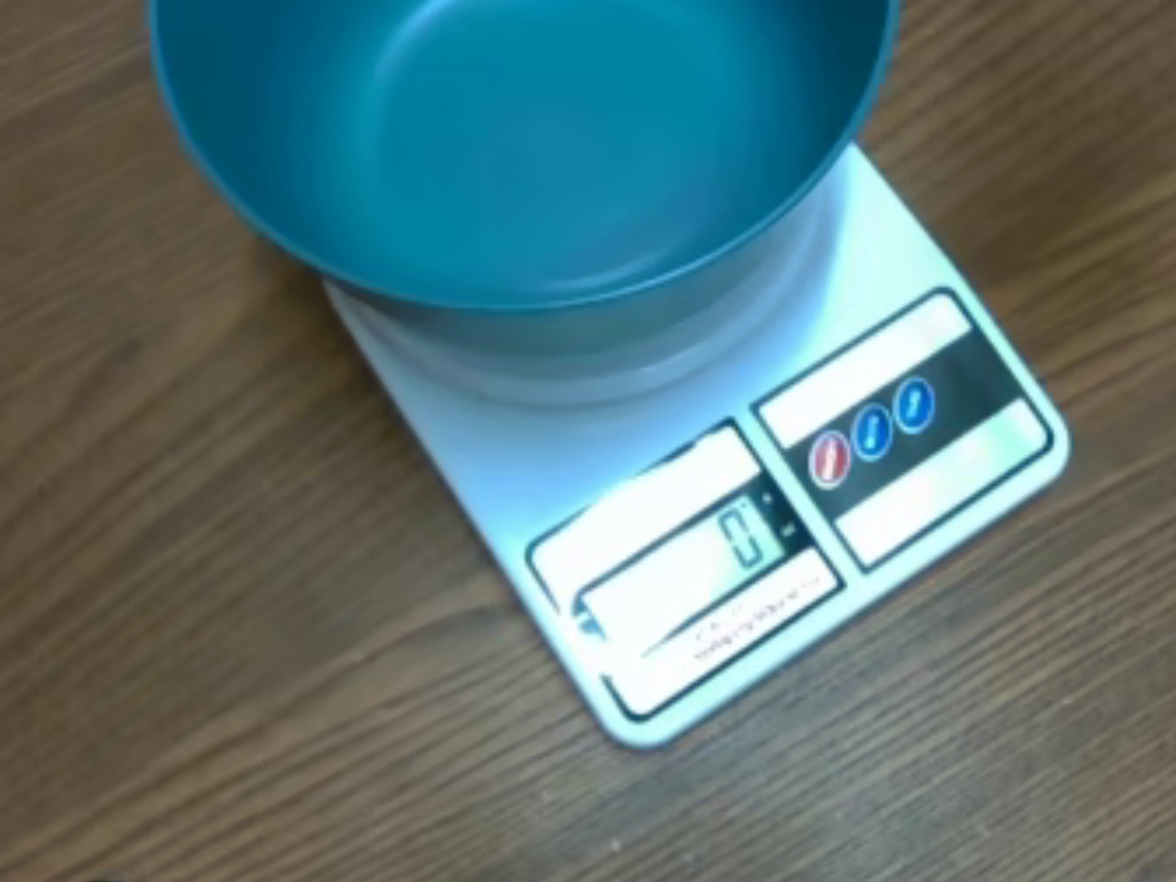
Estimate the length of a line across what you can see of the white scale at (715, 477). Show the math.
True size ≈ 15.3 cm
Opposite edges: (479, 531), (930, 235)
Size in pixels = √((930 - 479)² + (531 - 235)²) = 539 px
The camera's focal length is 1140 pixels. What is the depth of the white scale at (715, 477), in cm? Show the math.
Distance from the camera = focal length · true size / size in pixels = 1140 · 15.3 / 539 = 32.4 cm
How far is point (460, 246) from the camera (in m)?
0.304
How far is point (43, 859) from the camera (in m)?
0.303
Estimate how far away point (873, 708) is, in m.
0.315
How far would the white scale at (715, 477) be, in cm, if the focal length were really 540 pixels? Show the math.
Distance from the camera = focal length · true size / size in pixels = 540 · 15.3 / 539 = 15.3 cm
